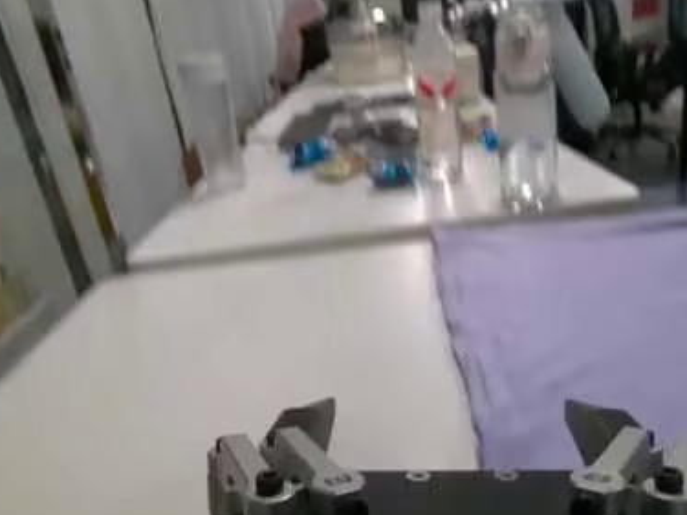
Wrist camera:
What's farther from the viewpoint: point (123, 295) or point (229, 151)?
point (229, 151)
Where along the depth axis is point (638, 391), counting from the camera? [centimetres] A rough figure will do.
34 centimeters
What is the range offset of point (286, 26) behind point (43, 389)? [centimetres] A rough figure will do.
405 centimeters
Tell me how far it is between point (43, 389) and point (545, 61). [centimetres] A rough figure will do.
56 centimeters
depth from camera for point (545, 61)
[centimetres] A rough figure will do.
64 centimeters
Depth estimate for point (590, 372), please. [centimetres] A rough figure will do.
36 centimeters
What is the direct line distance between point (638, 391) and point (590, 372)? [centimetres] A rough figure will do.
3 centimeters
